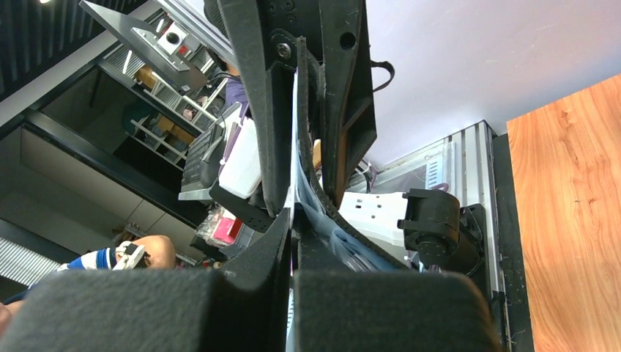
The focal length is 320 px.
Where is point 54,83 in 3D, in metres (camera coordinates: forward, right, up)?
(3.521, -2.857, 1.025)

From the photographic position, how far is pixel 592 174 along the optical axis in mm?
419

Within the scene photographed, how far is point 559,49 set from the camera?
19.71 inches

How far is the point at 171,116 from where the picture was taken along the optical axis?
13.957 feet

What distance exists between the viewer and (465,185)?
57.7 centimetres

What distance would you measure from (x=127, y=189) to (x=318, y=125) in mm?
4367

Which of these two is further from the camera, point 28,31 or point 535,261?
point 28,31

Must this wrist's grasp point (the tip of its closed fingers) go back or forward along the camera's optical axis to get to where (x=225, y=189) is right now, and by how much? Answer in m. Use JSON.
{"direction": "forward", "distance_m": 0.331}

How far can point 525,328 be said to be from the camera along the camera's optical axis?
0.378m

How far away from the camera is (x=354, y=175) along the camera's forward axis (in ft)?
2.853

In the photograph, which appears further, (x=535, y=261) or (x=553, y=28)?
(x=553, y=28)

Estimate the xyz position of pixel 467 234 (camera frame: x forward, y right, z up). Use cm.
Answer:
(45.7, 23.3, -8.7)

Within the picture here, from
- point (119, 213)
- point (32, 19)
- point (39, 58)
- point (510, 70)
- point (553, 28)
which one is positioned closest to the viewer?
point (553, 28)

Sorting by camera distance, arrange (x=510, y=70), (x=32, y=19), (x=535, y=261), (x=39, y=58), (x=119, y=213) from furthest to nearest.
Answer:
(x=119, y=213) → (x=39, y=58) → (x=32, y=19) → (x=510, y=70) → (x=535, y=261)

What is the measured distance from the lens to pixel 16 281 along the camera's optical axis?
3.055m

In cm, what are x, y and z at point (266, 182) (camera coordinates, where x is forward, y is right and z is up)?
(14.7, -1.9, -0.4)

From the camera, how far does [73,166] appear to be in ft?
12.249

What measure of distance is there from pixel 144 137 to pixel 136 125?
0.190 metres

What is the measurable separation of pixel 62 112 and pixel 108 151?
654mm

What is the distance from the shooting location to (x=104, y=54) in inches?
156.52

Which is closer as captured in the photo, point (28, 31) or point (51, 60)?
point (28, 31)

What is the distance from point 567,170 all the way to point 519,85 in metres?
0.192

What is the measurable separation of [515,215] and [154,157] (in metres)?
4.676

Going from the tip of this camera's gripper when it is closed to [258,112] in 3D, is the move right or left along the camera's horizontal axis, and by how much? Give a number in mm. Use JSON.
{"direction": "left", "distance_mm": 18}

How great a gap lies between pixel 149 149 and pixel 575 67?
187.92 inches

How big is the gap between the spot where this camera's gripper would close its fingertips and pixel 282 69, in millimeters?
73

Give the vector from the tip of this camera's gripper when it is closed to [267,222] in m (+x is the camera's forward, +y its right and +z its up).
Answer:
(0.345, -0.057, -0.056)
